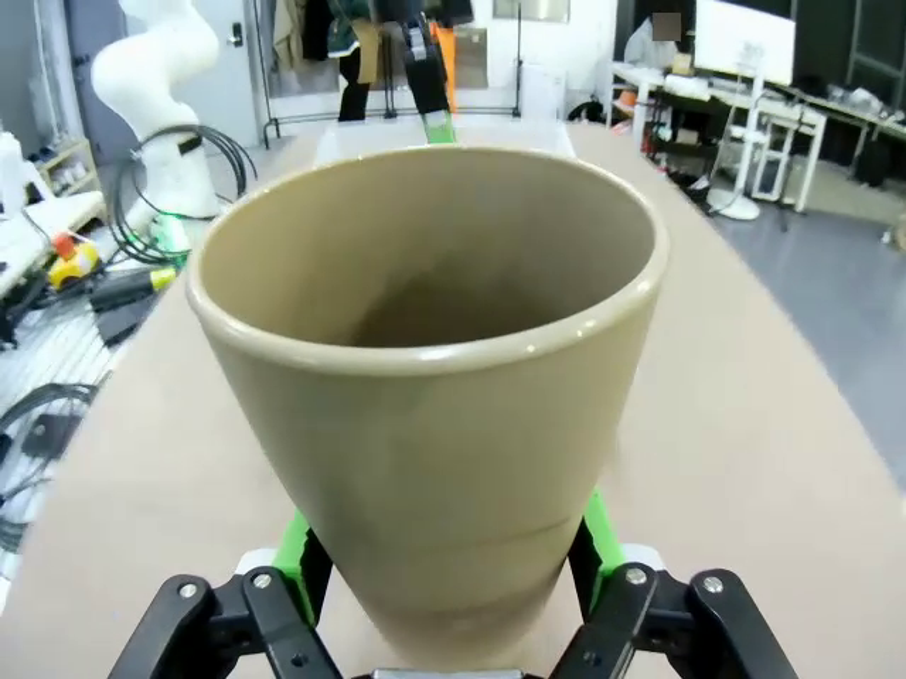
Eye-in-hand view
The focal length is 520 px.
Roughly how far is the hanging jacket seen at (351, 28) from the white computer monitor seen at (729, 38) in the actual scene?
231.4 centimetres
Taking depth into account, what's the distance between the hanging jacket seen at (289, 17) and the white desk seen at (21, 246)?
316.4 centimetres
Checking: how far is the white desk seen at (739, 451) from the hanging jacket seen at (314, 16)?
388.7 centimetres
